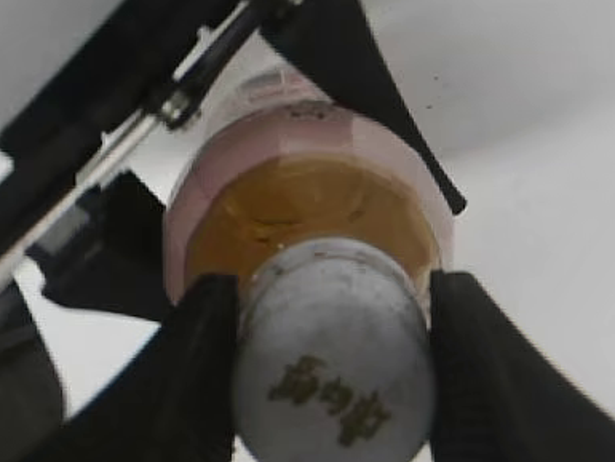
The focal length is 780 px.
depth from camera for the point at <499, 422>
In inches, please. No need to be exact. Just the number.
3

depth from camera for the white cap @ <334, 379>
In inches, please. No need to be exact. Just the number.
4

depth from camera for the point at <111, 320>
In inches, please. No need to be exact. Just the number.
13

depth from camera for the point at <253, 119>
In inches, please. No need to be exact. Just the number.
6

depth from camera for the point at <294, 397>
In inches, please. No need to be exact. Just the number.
4

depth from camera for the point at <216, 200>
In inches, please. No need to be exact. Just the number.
6

